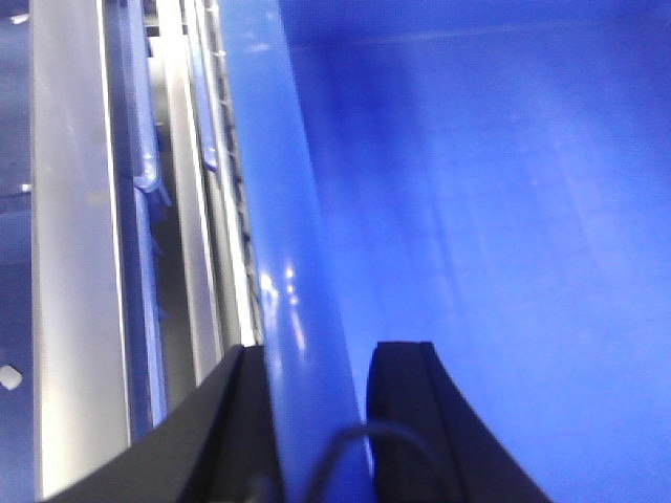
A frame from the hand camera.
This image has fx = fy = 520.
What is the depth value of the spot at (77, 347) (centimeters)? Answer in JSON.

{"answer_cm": 22.6}

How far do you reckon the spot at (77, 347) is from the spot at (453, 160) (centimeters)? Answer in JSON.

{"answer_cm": 21.8}

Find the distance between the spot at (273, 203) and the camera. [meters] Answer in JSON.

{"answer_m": 0.098}

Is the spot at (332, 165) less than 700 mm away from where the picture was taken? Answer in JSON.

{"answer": true}

